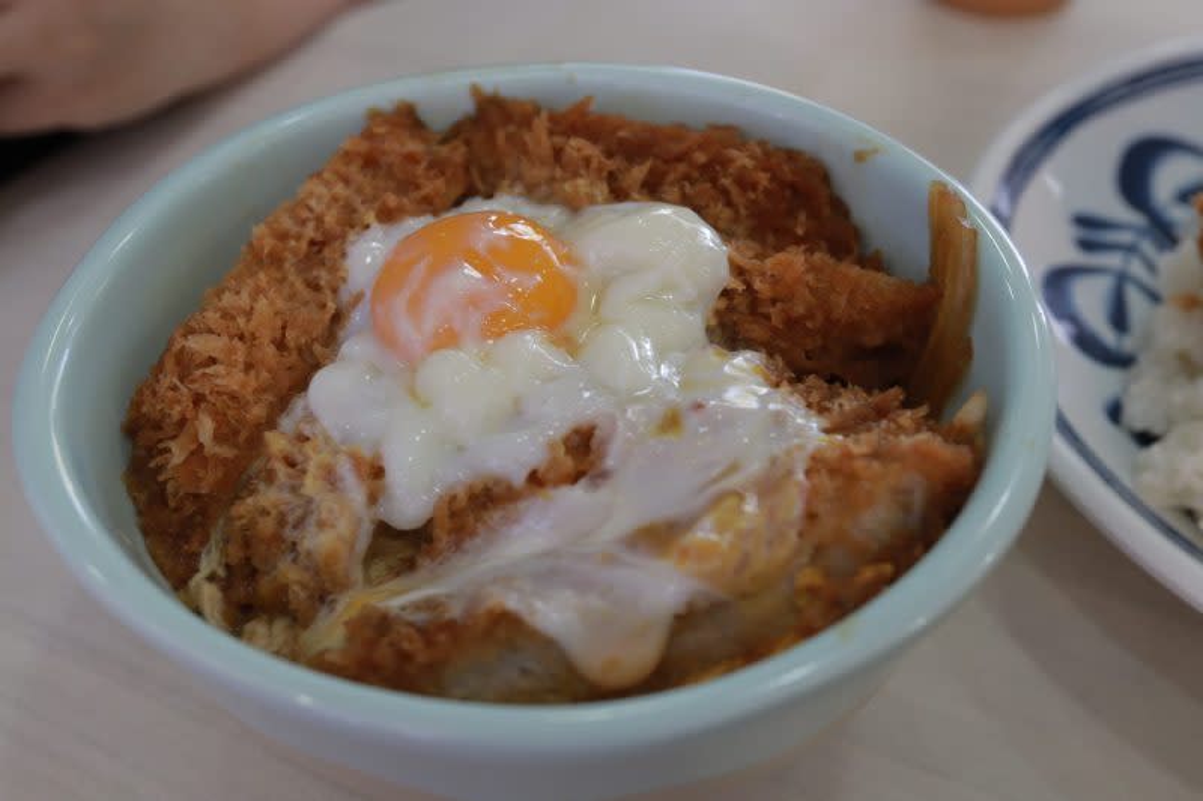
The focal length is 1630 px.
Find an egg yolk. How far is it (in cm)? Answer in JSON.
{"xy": [471, 283], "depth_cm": 27.8}
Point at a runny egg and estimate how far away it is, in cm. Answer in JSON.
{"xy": [546, 373], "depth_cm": 26.9}
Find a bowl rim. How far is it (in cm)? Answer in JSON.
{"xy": [531, 725], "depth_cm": 21.4}
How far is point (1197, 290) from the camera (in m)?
0.370
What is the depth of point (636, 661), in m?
0.236
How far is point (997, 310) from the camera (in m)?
0.265
